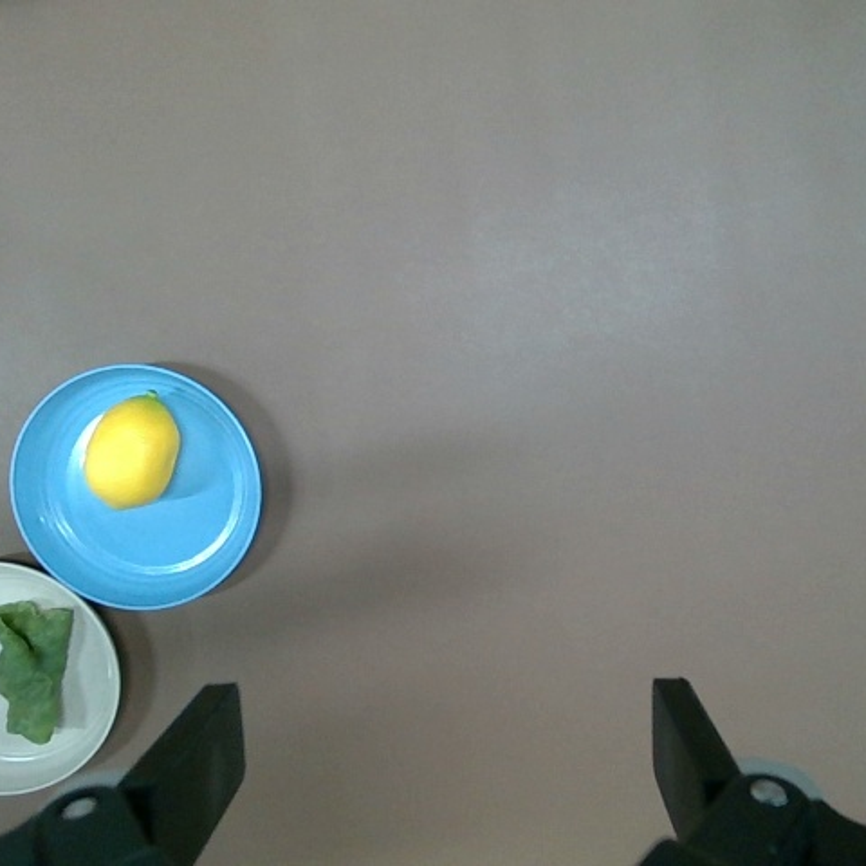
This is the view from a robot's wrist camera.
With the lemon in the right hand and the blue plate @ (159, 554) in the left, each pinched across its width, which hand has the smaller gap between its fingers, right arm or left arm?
Right arm
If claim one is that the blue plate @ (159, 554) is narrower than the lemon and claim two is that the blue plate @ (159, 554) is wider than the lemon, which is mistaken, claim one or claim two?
Claim one
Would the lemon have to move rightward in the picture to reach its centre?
Yes
